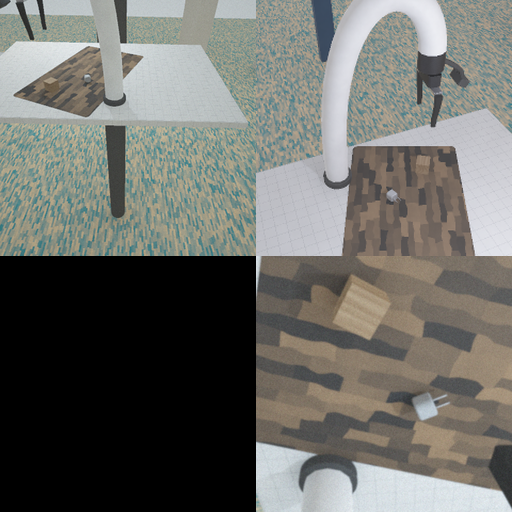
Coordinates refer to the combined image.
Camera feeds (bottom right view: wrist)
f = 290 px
Give me the depth of point column 263, row 352. -> The depth is 330 mm.
Give me the range from the camera to the plug at column 427, row 404. -> 365 mm or so.
Estimate the distance from the camera to the cube at column 361, row 307. -> 275 mm from the camera.
Now find how far the cube at column 361, row 307 is from the plug at column 427, row 404. -> Roughly 153 mm in a straight line.
Depth difference? point column 494, row 392 vs. point column 301, row 340. -> 72 mm more distance.
Estimate depth: point column 392, row 289. -> 311 mm, roughly.
Seen from the camera, which is farther off, point column 266, row 397 or point column 428, row 262? -> I think point column 266, row 397.
Point column 401, row 294 — depth? -> The camera is 316 mm from point column 401, row 294.
